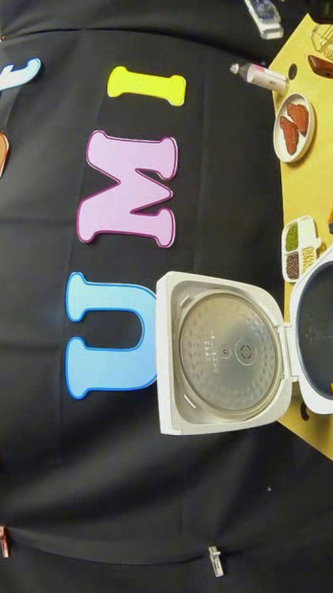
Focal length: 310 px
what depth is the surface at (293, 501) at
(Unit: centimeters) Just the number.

74.6

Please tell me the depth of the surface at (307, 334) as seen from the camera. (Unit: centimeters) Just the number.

46.7

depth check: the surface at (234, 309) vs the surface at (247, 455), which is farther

surface at (247, 455)

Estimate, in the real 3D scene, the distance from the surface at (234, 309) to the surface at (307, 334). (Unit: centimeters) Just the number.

15.3

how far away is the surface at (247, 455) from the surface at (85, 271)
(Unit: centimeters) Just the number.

74.2

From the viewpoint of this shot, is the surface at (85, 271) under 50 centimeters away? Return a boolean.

False

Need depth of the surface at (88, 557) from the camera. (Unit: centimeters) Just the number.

63.2

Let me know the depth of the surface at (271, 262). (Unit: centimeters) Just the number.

86.4

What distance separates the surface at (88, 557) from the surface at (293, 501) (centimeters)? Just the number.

75.6

